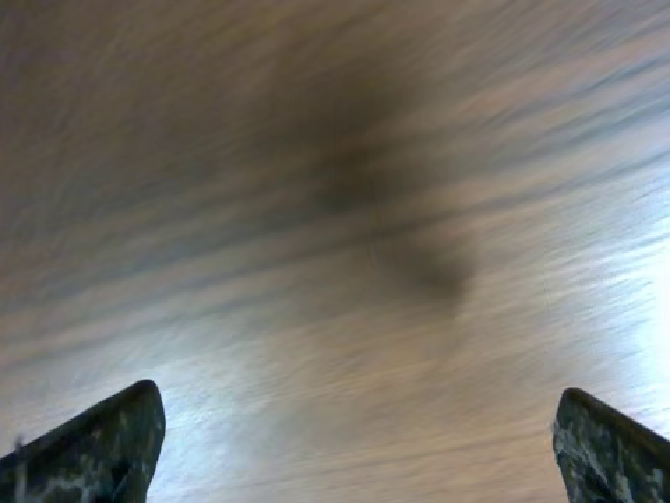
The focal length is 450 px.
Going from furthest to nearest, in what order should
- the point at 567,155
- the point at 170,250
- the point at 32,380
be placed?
the point at 32,380, the point at 170,250, the point at 567,155

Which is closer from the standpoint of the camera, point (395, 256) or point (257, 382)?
point (395, 256)

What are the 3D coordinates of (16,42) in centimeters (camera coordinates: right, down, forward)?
(-8.1, -5.3, 11.9)

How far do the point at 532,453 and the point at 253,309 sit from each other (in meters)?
0.10

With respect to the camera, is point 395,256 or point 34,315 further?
point 34,315

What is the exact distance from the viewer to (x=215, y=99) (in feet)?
0.38

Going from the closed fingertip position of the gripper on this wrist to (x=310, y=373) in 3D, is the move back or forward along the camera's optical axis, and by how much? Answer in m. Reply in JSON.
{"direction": "forward", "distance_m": 0.046}

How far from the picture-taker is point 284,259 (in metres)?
0.13

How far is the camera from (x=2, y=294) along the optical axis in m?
0.15

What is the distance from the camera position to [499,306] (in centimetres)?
12.1

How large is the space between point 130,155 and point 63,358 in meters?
0.08

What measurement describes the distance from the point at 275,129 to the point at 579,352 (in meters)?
0.10

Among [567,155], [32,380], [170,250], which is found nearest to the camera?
[567,155]

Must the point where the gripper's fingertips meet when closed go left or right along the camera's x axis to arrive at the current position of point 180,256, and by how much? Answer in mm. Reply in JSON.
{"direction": "left", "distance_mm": 50}

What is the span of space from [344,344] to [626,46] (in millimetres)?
102

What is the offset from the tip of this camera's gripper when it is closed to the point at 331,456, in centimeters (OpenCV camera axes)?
(-0.6, 3.4, 5.8)

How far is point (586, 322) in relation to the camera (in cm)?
11.7

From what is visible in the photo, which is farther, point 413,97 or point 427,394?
point 427,394

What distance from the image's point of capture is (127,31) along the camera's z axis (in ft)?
0.37

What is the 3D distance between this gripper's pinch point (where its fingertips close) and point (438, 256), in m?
0.05

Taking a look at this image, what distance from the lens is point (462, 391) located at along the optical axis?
13.3 cm

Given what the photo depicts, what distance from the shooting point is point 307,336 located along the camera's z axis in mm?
136

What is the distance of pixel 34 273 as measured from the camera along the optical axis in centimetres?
14.6

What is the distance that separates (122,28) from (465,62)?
3.25 inches

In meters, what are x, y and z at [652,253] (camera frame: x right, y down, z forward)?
(0.079, 0.001, 0.107)

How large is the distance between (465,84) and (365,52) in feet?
0.08

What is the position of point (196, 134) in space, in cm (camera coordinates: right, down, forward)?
(-3.5, -3.0, 11.8)
